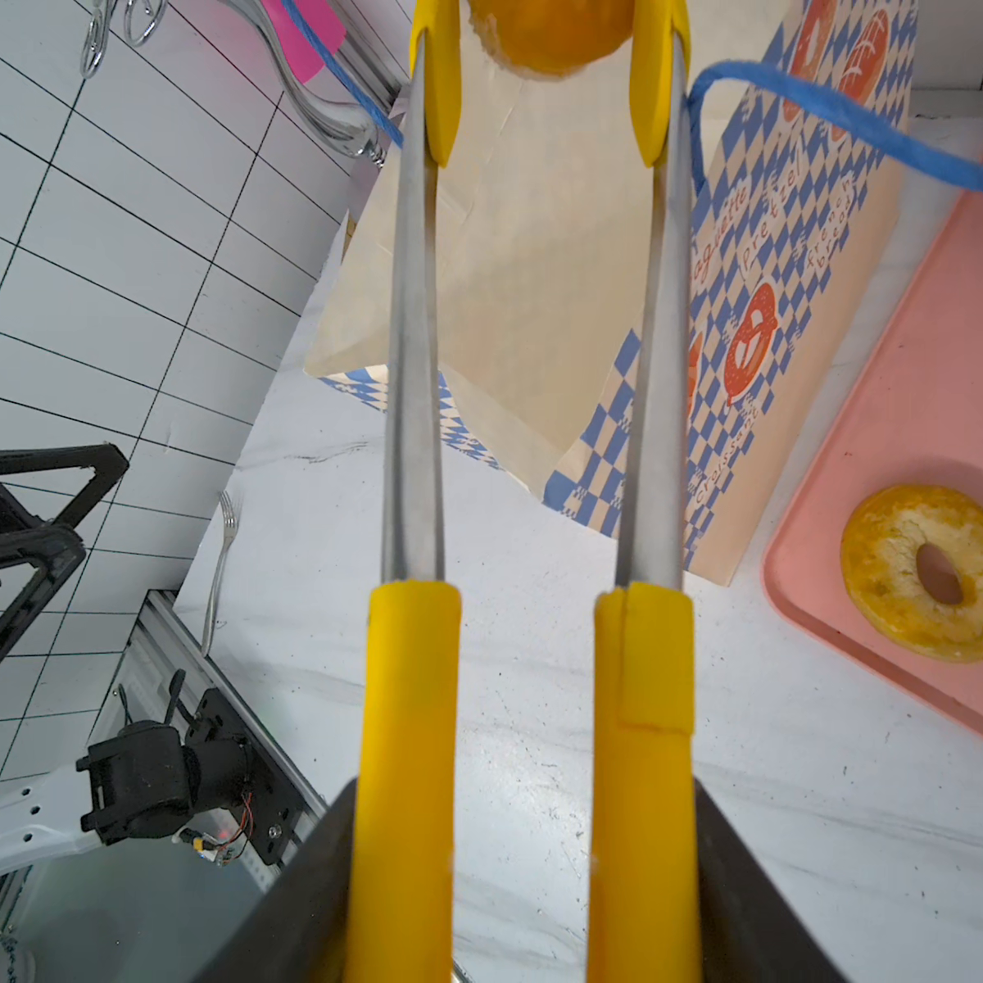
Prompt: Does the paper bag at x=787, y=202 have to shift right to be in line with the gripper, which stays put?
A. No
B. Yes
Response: A

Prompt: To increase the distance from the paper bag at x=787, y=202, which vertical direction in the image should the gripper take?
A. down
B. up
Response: A

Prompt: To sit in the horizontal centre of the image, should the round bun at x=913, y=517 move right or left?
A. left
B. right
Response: A

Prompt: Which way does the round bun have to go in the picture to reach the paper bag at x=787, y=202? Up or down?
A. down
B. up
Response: B

